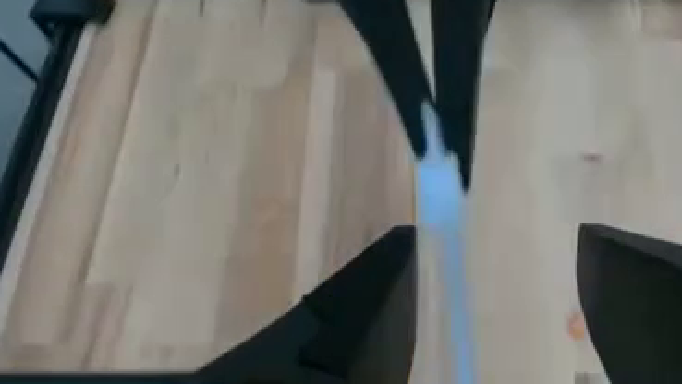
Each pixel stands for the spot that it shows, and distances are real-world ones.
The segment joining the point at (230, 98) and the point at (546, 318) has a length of 11 inches.
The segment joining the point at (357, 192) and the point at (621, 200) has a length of 8 inches.
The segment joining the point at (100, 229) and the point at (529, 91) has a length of 13 inches.
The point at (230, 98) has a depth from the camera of 18 inches.
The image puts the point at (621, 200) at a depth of 16 inches.
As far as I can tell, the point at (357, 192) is 17 inches from the camera.
